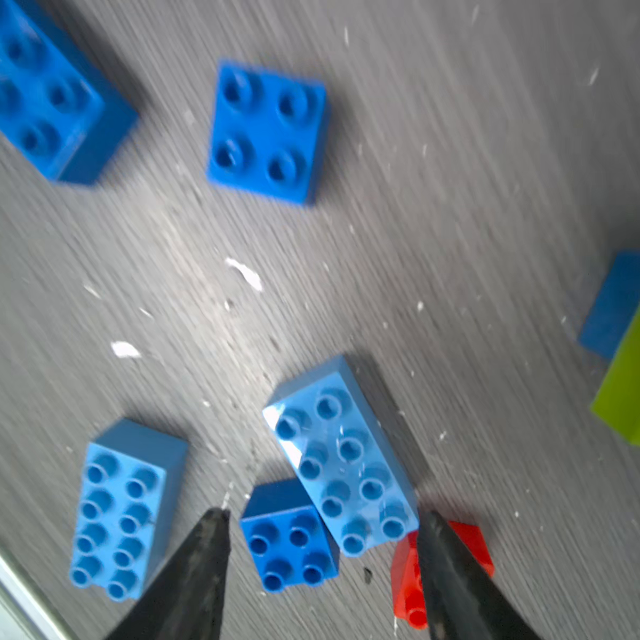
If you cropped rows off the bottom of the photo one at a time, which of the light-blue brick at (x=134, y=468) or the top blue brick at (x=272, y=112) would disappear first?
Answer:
the light-blue brick
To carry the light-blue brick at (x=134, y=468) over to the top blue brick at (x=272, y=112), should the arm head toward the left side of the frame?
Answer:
no
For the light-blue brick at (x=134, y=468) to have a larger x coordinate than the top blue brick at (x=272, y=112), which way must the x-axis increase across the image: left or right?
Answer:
left
